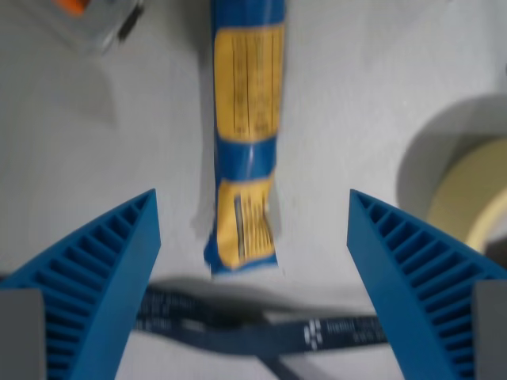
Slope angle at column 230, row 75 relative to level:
20 degrees
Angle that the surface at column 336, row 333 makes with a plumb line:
50 degrees
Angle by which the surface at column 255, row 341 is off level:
15 degrees
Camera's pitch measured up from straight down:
21 degrees
